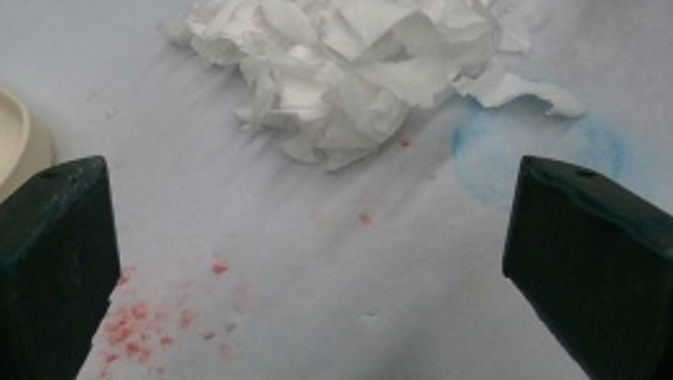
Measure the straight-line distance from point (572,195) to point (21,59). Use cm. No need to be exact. 25cm
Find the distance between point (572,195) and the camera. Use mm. 91mm
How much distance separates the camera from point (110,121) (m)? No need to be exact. 0.21m
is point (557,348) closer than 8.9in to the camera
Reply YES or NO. YES
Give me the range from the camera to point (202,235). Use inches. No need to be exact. 7in
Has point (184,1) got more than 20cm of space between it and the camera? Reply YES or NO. YES
